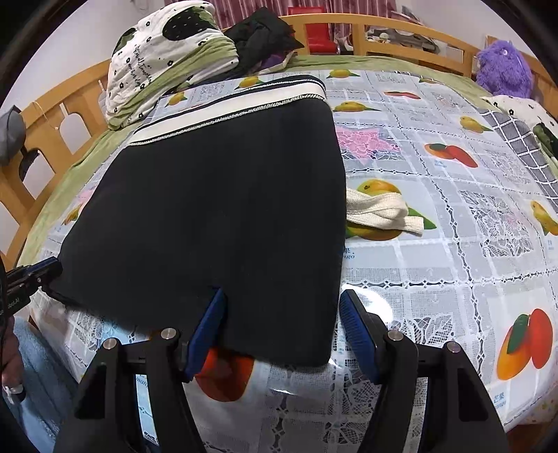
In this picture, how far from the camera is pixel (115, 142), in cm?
51.6
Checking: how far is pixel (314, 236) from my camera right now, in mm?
123
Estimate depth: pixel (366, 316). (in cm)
8.6
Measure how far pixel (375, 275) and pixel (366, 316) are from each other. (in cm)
4.9
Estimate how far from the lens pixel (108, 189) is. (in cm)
20.2
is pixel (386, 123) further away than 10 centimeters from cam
Yes.
